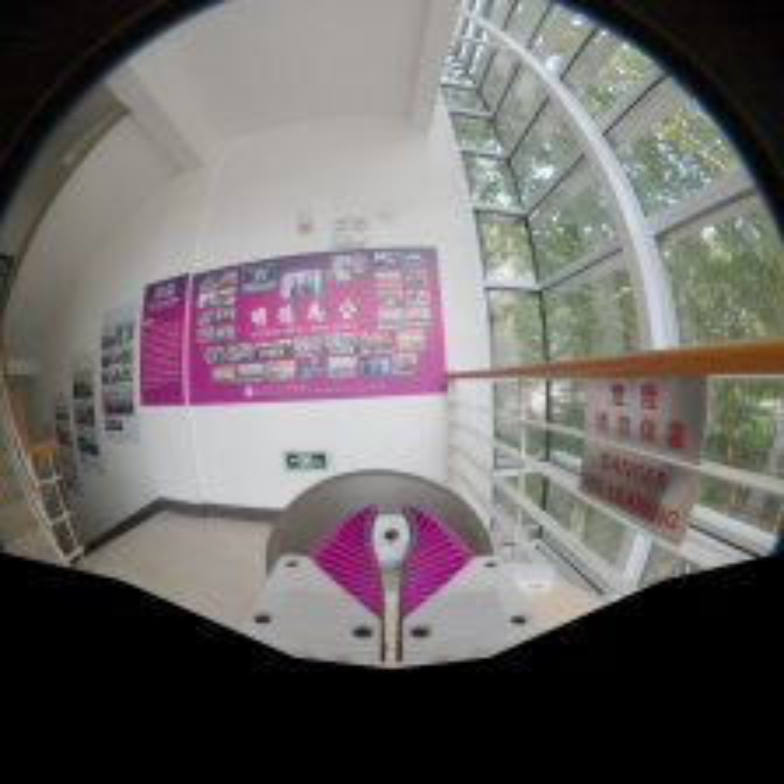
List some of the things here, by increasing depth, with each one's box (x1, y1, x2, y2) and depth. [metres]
1. gray round bin: [266, 469, 494, 574], 1.074 m
2. purple poster board: [140, 276, 189, 406], 2.235 m
3. purple poster board: [189, 248, 444, 406], 2.308 m
4. green exit sign: [287, 452, 326, 469], 2.358 m

